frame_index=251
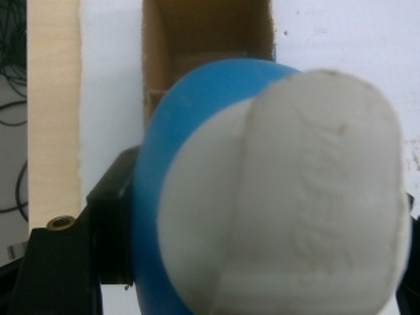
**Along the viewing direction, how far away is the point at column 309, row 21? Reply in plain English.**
About 15.5 inches.

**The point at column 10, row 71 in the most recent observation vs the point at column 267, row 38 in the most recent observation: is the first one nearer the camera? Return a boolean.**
False

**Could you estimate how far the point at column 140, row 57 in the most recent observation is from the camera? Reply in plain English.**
15.8 inches, roughly.

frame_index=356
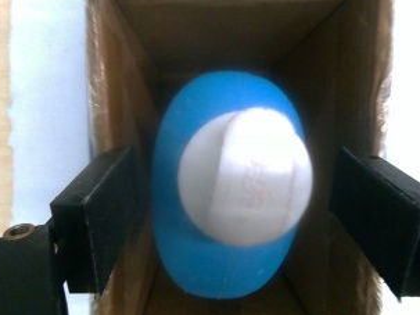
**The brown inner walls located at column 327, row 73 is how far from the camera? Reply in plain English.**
Estimated at 5.2 inches.

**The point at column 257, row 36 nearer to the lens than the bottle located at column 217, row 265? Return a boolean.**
False

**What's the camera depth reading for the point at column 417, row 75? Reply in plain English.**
Estimated at 10.6 inches.

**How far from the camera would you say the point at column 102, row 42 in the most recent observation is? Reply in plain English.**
Maybe 4.0 inches.

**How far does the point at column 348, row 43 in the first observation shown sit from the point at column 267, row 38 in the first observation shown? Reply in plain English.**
About 8.2 inches apart.

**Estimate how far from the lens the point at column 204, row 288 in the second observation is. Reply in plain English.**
About 3.4 inches.

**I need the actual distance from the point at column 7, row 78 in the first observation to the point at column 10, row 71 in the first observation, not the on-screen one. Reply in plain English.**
1.2 inches

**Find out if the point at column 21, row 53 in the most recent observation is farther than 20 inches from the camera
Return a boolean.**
False

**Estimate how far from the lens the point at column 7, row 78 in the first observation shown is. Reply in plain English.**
Close to 45.7 inches.

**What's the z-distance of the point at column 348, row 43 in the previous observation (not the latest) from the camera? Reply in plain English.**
15.4 inches, roughly.

